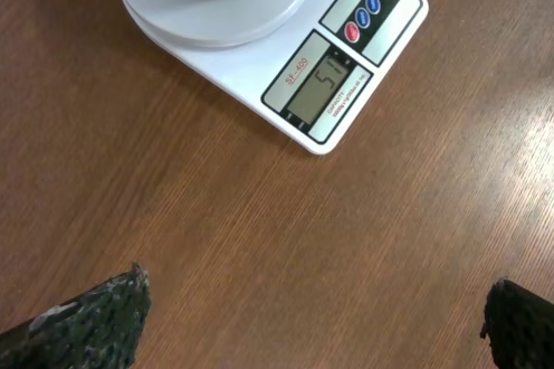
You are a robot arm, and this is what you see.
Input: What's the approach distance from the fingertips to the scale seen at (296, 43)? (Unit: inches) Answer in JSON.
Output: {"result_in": 8.1}
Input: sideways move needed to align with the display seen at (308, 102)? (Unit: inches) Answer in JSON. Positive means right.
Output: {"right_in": -0.4}
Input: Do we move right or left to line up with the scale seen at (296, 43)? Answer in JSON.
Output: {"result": "left"}
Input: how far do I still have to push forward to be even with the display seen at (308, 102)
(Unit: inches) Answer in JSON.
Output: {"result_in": 7.2}
